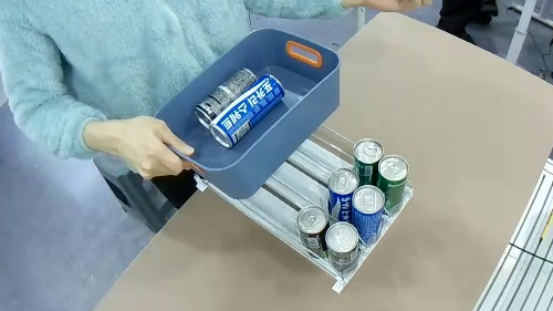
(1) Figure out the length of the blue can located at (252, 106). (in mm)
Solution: 138 mm
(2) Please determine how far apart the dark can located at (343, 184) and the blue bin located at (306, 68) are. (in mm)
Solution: 222 mm
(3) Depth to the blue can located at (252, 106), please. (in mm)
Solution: 616 mm
